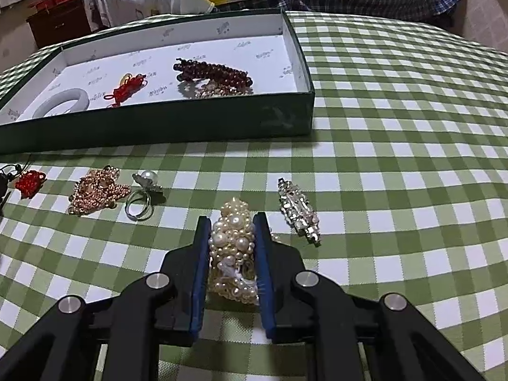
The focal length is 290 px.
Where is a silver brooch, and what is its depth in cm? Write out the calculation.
Pixel: (298, 210)
Endpoints: (286, 220), (310, 205)
Size in the image = √((310 − 286)² + (220 − 205)²) = 28 px
Real size ≈ 1.4 cm
Depth = focal length × real size ÷ size in the image = 290 × 1.4 ÷ 28 = 14.5 cm
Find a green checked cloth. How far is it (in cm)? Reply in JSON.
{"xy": [458, 187], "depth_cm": 13.8}
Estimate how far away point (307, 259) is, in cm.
12.6
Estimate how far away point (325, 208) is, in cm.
14.6
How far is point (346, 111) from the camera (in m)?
0.207
